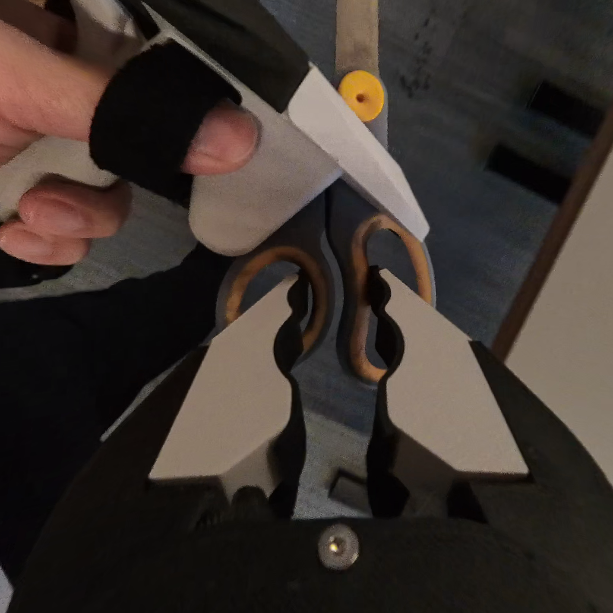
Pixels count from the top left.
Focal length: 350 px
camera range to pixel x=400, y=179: 4.5 inches
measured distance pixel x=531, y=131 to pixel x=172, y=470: 46.9 inches
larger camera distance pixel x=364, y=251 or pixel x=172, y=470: pixel x=364, y=251
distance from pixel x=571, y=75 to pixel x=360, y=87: 47.2 inches
